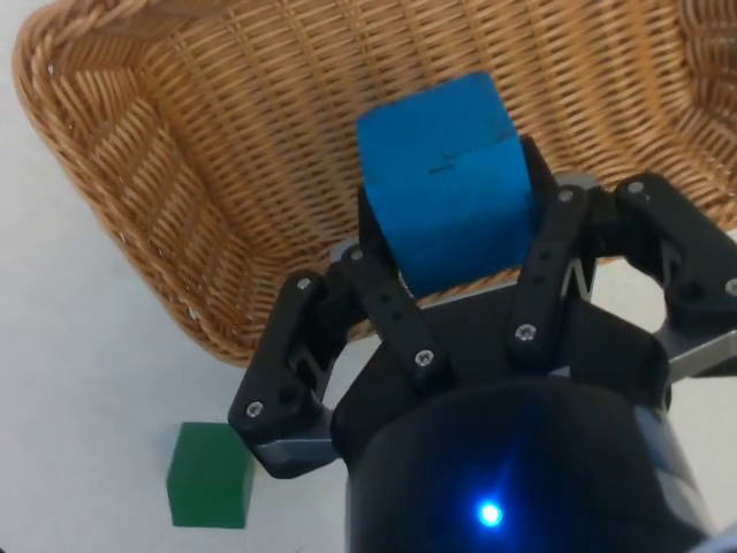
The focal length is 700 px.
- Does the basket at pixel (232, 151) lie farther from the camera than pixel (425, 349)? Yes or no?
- Yes.
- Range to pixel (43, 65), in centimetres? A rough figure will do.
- 28 cm.
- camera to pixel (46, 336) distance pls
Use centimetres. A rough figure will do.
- 44 cm.
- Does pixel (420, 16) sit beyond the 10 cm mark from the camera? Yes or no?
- Yes.
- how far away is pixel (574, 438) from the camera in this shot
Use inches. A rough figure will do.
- 4 in.
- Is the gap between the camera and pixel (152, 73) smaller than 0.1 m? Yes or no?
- No.
